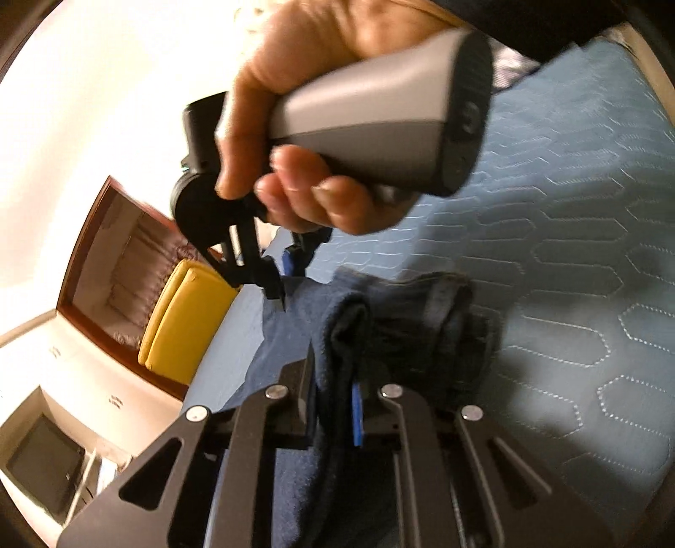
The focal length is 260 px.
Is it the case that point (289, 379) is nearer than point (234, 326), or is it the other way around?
point (289, 379)

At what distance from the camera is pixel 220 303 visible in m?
1.658

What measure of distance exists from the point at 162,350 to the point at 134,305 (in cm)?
254.1

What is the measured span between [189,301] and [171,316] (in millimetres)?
169

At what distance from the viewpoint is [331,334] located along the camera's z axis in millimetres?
92

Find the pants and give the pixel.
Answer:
(346, 321)

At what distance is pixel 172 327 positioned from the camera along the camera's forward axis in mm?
1475

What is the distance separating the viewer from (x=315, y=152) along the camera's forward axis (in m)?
0.084

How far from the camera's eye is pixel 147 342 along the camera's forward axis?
1406mm

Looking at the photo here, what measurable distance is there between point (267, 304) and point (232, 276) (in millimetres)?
56

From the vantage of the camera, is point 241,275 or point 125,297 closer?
point 241,275

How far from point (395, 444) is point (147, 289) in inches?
167.54

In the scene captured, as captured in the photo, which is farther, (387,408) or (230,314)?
(230,314)

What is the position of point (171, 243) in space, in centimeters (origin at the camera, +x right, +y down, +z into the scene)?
(-244.4, -49.1, 327.1)

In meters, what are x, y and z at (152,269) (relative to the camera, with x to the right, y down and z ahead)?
(-2.753, -0.105, 3.191)

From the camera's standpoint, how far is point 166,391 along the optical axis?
2152 millimetres

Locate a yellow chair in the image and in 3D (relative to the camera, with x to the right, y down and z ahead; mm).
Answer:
(181, 324), at (-1037, 325, 1504)

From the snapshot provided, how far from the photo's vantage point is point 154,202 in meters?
1.904

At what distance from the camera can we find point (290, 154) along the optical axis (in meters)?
0.080
